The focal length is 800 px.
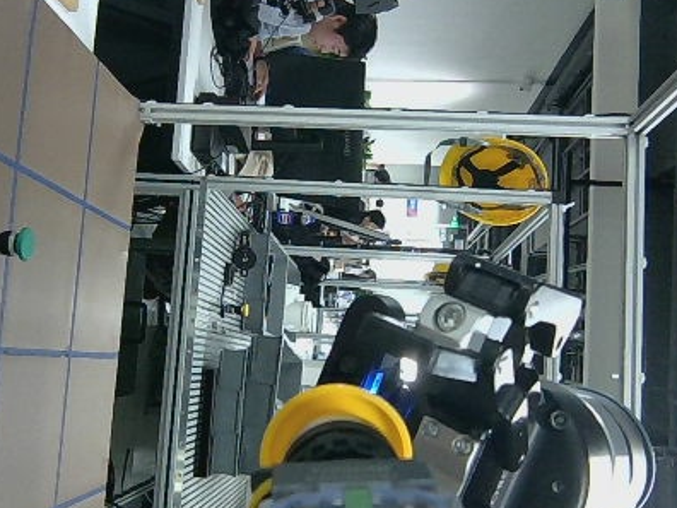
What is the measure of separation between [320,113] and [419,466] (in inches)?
61.23

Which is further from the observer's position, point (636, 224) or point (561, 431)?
point (636, 224)

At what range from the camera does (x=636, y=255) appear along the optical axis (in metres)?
1.681

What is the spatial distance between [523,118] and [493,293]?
1450 mm

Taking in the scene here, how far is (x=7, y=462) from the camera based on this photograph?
1025mm

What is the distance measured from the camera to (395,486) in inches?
5.78

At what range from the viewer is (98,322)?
53.21 inches

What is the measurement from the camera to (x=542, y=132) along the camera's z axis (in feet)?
5.389

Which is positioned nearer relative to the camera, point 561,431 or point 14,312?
point 561,431

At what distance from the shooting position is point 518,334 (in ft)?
0.794

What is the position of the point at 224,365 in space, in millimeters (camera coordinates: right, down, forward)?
(-312, 305, 2175)

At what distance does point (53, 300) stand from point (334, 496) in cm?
110.1

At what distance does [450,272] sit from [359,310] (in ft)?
0.297

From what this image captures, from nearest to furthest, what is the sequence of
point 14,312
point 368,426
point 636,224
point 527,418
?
point 368,426 → point 527,418 → point 14,312 → point 636,224

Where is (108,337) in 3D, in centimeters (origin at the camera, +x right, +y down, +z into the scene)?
(-41.0, 14.9, 140.5)

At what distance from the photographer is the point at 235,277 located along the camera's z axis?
2.577m

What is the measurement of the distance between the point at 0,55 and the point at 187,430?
1199mm

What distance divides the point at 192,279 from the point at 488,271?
1858mm

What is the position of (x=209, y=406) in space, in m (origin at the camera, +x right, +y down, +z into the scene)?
(-0.349, 0.411, 2.137)

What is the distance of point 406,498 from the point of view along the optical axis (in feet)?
0.467

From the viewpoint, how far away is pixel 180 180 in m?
2.151

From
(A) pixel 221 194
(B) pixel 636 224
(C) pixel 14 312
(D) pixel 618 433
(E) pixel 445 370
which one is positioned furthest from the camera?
(A) pixel 221 194

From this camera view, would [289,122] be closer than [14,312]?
No
